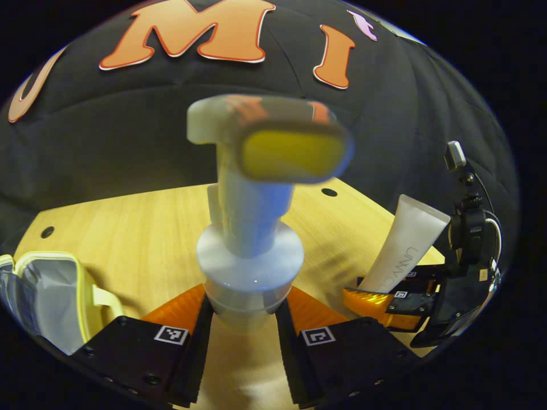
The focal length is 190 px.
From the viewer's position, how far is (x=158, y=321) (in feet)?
0.212

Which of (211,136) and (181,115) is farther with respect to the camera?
(181,115)

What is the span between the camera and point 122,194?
36.2cm

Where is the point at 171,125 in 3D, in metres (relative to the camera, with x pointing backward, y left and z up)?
(-0.325, 0.222, 0.209)

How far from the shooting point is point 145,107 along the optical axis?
260 mm

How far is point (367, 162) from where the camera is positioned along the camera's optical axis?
738mm

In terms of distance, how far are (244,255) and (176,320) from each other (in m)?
0.063

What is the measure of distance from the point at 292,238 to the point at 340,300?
235mm

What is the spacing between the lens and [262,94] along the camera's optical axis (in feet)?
1.252

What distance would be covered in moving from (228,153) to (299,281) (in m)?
0.270

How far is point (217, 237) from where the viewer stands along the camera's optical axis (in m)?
0.082

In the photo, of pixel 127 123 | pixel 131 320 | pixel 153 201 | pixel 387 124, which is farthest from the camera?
pixel 387 124

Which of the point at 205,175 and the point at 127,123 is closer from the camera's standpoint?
the point at 127,123

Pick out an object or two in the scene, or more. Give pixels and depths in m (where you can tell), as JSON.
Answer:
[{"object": "wooden table", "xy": [149, 240], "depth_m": 0.271}, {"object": "open suitcase", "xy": [52, 296]}, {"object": "white pump bottle", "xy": [251, 240], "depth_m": 0.070}]

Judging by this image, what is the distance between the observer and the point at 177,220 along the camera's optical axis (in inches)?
13.31

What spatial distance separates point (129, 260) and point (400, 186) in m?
1.153

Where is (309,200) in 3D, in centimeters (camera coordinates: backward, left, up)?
(-49.2, -9.9, 1.3)

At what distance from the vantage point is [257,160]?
0.157ft
